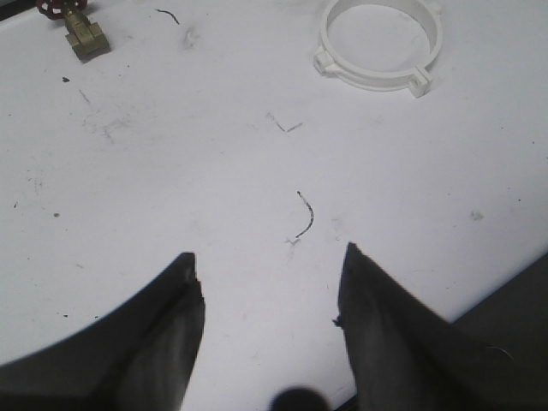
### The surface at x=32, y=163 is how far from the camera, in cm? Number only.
37.8

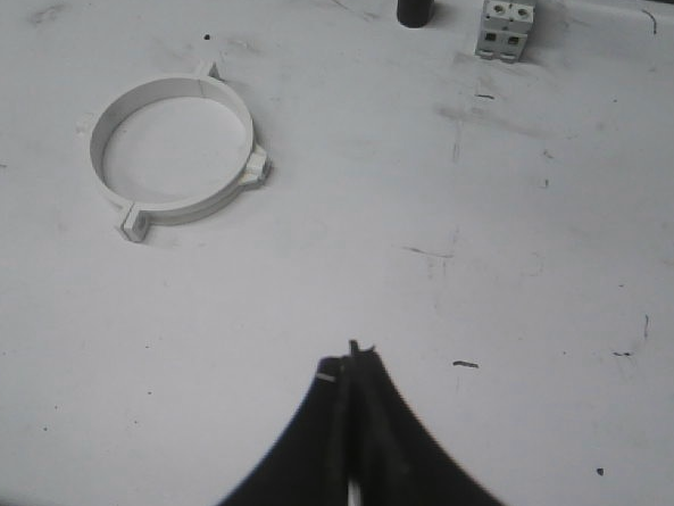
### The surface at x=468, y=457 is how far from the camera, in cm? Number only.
32.8

